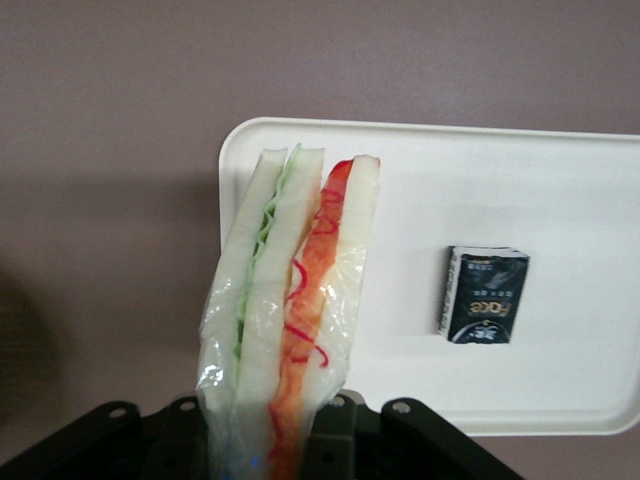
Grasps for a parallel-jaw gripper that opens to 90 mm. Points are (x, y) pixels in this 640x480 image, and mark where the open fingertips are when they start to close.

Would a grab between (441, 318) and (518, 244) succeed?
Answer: No

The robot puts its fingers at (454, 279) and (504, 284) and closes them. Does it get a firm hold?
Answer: No

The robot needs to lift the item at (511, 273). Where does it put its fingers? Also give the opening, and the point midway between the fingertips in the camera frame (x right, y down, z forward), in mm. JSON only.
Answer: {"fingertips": [[425, 289], [528, 296]], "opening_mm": 88, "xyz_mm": [127, 40, 318]}

